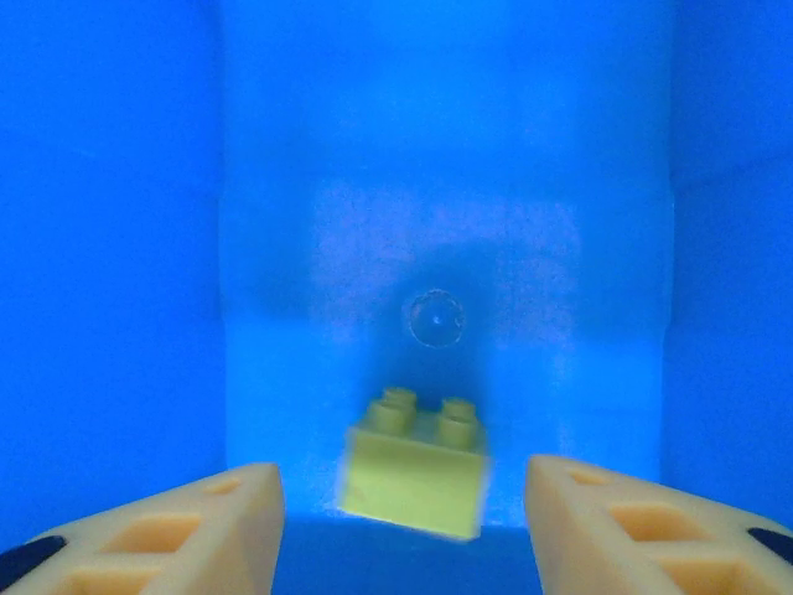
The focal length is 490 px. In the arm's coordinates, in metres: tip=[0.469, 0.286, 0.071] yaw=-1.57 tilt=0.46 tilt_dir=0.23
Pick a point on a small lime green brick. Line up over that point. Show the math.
Small lime green brick: at (416, 464)
Where the gripper would land: (410, 458)
Offset right in the picture ≈ 0.001 m
Offset up in the picture ≈ -0.002 m
Picture right, in the arm's axes = (cos(yaw), sin(yaw)) = (cos(-1.57), sin(-1.57)) = (0.001, -1.000)
Picture up, in the arm's axes = (-sin(yaw), cos(yaw)) = (1.000, 0.001)
Move = offset right × picture right + offset up × picture up = 0.001 × (0.001, -1.000) + (-0.002) × (1.000, 0.001) = (-0.002, -0.001) m
Goal = tip + move = (0.469, 0.286) + (-0.002, -0.001) = (0.467, 0.285) m
Distance to move = √((-0.002)² + (-0.001)²) = 0.002 m
Lined up before the move (within 0.02 m)? 0.002 < 0.02, so yes
